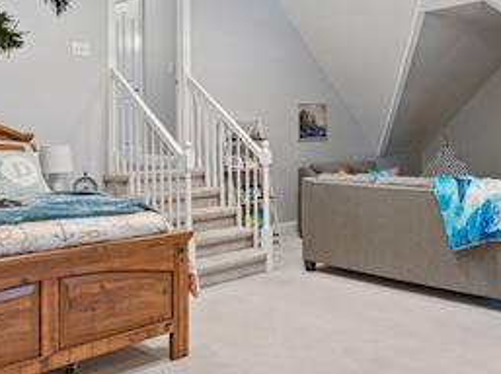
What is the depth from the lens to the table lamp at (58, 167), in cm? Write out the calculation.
Edges: (56, 144), (56, 190)
Physical size parallel to the image plane ≈ 36.6 cm
Size in pixels = 190 - 144 = 46 px
Focal length ≈ 590 px
Depth = focal length · physical size / size in pixels = 590 · 36.6 / 46 = 469.4 cm
